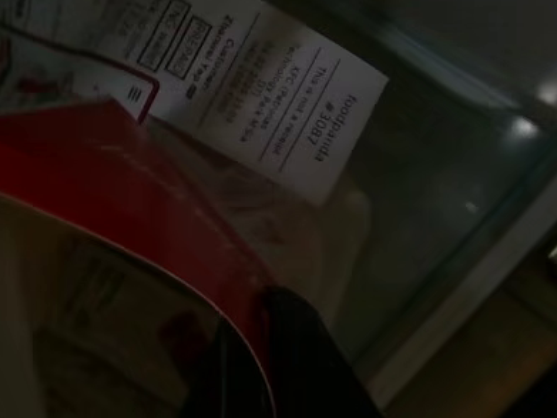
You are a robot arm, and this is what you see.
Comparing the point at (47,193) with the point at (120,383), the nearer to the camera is the point at (47,193).
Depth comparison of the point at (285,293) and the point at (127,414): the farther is the point at (127,414).
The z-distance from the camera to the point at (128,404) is 0.136 meters.
